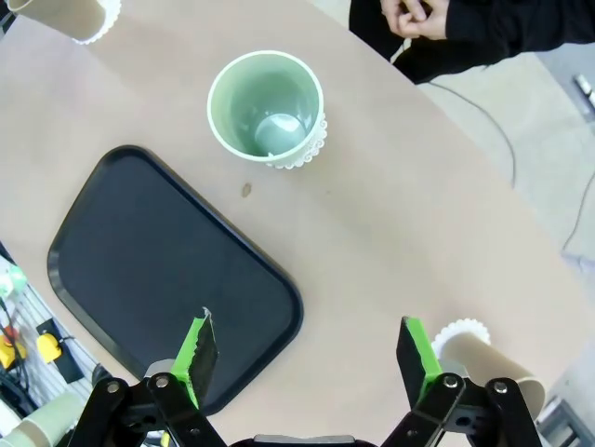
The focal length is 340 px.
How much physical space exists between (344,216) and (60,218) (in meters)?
0.407

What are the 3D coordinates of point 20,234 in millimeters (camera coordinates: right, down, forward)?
(-455, -2, 419)

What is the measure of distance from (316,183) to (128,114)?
0.269m

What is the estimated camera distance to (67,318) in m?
0.428

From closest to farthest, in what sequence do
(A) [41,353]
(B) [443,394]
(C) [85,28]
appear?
1. (B) [443,394]
2. (C) [85,28]
3. (A) [41,353]

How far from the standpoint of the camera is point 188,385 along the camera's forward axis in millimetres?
101

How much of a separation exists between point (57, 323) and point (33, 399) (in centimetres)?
30.5

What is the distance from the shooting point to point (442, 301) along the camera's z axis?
41.0 cm

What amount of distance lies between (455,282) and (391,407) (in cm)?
19.9

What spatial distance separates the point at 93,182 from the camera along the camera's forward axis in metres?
0.400

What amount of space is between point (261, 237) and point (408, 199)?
0.606 feet

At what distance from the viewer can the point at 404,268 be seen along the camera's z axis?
16.00 inches

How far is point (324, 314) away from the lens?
415 millimetres

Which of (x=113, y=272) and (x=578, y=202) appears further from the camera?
(x=578, y=202)

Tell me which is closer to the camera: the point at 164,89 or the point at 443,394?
the point at 443,394

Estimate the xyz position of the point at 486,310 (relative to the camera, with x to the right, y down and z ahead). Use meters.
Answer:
(0.259, 0.103, 0.410)

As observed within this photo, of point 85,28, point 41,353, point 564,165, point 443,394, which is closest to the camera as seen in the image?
point 443,394

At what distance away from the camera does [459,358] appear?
37.6cm

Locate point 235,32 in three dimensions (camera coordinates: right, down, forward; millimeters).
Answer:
(-82, -263, 378)

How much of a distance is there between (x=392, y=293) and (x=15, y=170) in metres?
0.612

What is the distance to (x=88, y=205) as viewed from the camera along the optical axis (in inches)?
15.99

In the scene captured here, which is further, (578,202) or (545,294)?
(578,202)

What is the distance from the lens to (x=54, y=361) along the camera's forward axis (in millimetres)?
578
